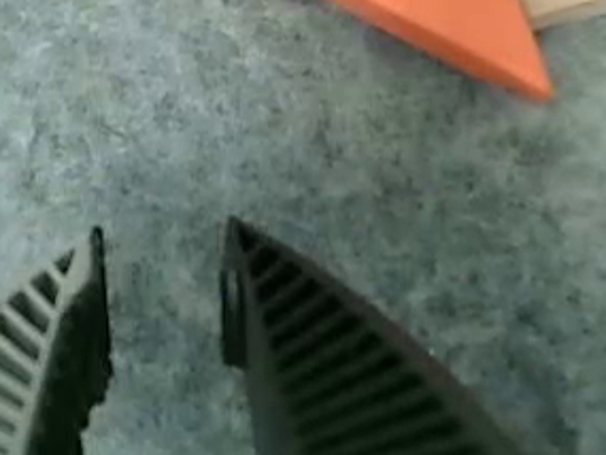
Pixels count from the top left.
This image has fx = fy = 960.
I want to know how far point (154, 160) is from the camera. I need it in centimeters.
Depth: 15.5 centimeters.
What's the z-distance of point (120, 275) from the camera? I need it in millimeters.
Maybe 151 millimeters.
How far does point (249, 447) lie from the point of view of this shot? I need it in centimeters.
I'd estimate 14.5 centimeters.
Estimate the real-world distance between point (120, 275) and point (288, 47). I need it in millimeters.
Just about 46 millimeters.
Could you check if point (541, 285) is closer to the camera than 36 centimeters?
Yes.
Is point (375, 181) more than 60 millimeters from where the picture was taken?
Yes.
